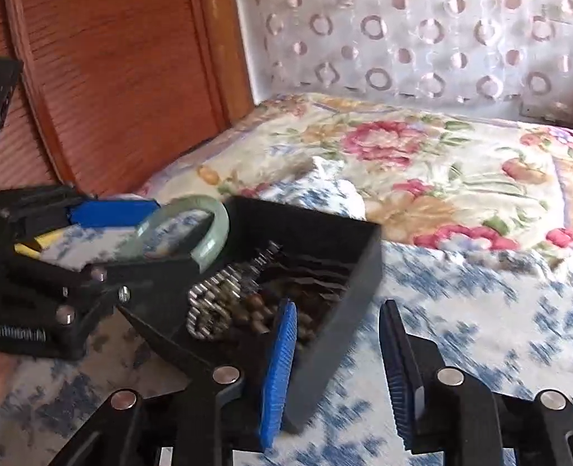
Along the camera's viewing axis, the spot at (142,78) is 0.984 metres out.
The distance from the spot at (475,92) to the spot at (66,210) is 1.987 metres.
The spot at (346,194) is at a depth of 0.753 metres.
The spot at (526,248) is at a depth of 0.562 metres.
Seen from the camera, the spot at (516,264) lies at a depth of 0.472 metres.
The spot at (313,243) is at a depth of 0.246 metres.
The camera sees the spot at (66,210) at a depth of 0.175 metres.
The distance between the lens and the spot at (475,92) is 1.587 metres.
